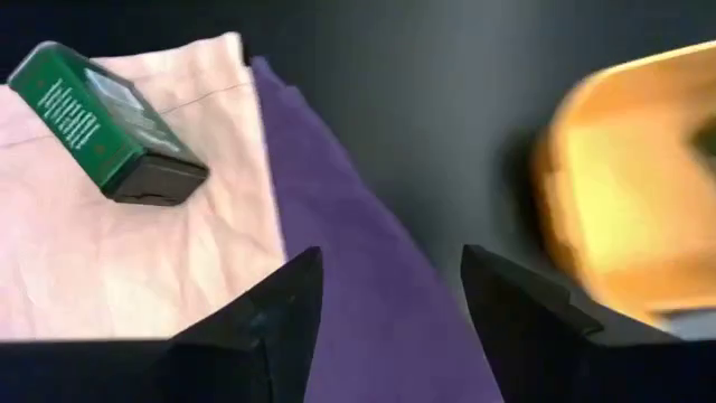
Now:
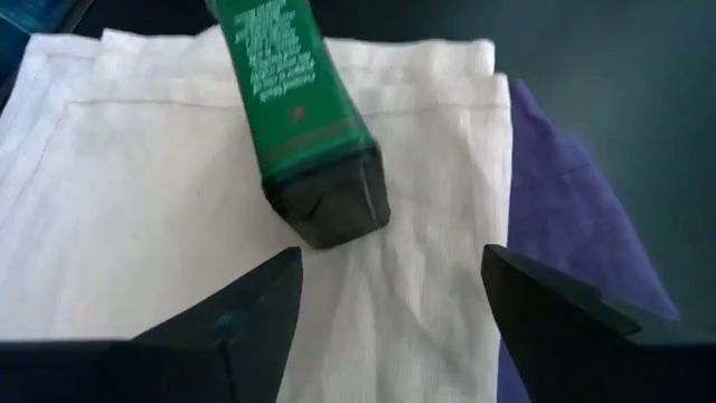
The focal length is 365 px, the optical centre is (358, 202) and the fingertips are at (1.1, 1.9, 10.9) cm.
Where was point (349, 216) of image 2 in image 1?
[173, 191]
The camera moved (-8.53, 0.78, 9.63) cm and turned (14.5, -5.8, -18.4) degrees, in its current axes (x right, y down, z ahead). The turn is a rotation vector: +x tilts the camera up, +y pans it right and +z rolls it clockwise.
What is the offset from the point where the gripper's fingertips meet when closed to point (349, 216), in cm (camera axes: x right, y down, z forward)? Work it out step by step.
Same point in image 1: (173, 191)
Lens distortion: small
With the camera's turn undone = (173, 191) rotated by (-14.5, 5.8, 18.4) degrees = (214, 231)
Parallax in x = 214 − 349 = -135 px
Pixels from centre = 214 − 358 = -144 px
Depth = (focal length × move right − pixels from centre × move ahead) / parallax = (365 × (-8.53) − (-144) × 9.63) / (-135) = (-3113.45 − (-1386.72)) / (-135) = -1726.73 / (-135) = 12.8 cm
Right of the camera = (x − centre x) × depth / focal length = (349 − 358) × 12.8 / 365 = -0.3 cm
Down from the camera = (y − centre y) × depth / focal length = (216 − 202) × 12.8 / 365 = 0.5 cm
From the fingertips = (right, down, depth) − fingertips = (-0.3, 0.5, 12.8) − (1.1, 1.9, 10.9) = (-1.4, -1.4, 1.9) cm
Is that point where the fingertips would close? no
